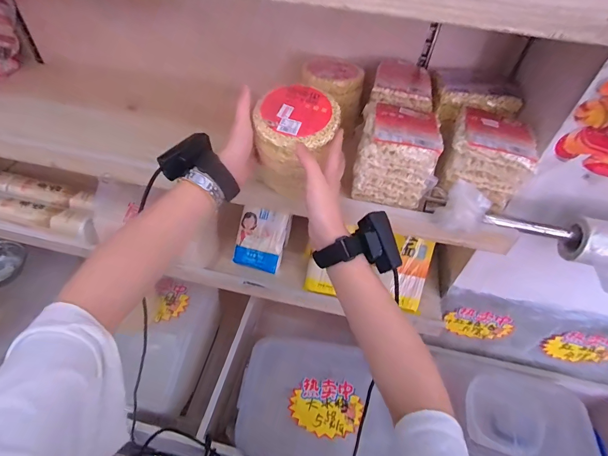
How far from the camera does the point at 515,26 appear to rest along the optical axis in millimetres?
299

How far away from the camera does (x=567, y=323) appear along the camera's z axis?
70.5 centimetres

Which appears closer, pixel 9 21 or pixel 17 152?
pixel 17 152

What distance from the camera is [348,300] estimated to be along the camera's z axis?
0.37m

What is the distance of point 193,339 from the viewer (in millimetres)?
782

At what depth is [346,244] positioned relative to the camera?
14.26 inches

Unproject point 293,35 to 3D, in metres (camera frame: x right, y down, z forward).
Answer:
(-0.023, -0.426, 0.724)

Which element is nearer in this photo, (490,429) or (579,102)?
(579,102)

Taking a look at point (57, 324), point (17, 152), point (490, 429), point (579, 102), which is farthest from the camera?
point (490, 429)

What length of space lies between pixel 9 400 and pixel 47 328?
0.06 meters

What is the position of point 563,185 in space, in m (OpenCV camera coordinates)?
(0.388, -0.063, 0.489)

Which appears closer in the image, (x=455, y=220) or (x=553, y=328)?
(x=455, y=220)

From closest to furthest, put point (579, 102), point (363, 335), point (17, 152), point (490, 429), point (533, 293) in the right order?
point (363, 335)
point (579, 102)
point (17, 152)
point (533, 293)
point (490, 429)

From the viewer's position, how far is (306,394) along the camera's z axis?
2.379 feet

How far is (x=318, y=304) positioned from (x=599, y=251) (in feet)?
1.61

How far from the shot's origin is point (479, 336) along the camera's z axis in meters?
0.80

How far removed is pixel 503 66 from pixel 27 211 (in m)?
1.03

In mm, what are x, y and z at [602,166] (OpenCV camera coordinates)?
(414, -85, 454)

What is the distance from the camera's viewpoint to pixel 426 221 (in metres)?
0.48

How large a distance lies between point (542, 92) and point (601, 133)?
0.395ft

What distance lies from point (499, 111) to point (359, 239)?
1.157ft

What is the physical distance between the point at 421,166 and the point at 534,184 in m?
0.20

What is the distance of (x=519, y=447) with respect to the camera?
0.69 meters
